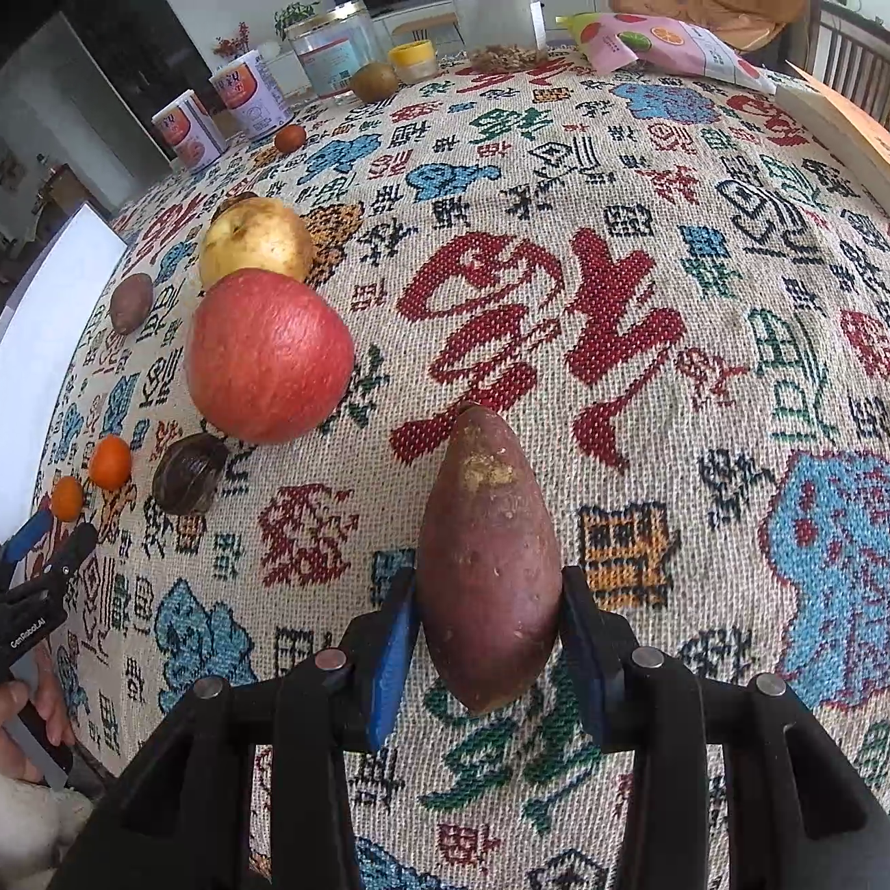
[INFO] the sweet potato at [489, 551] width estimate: 36 millimetres
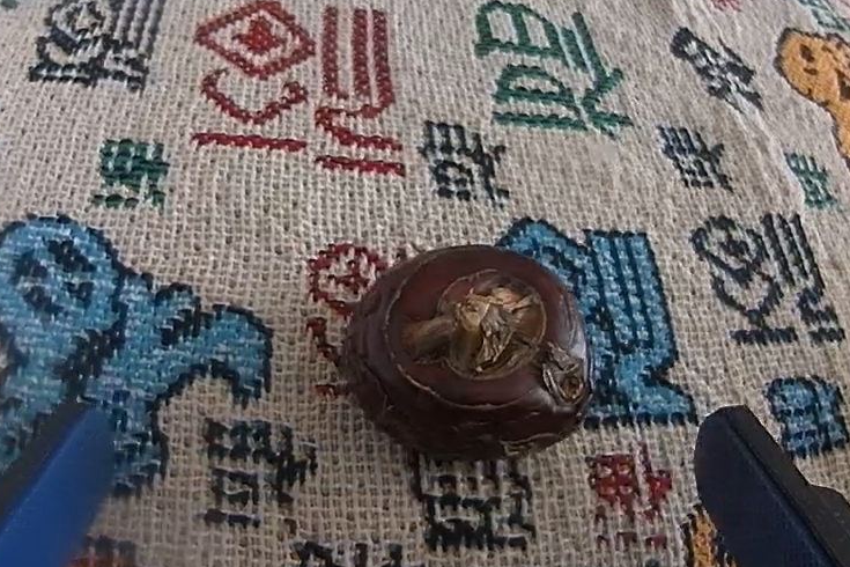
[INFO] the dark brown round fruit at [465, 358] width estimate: 42 millimetres
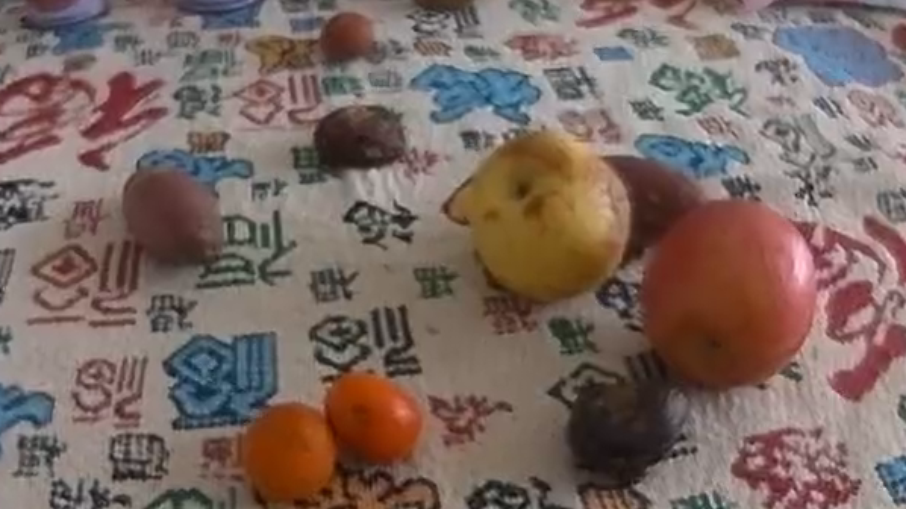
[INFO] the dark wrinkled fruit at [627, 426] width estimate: 39 millimetres
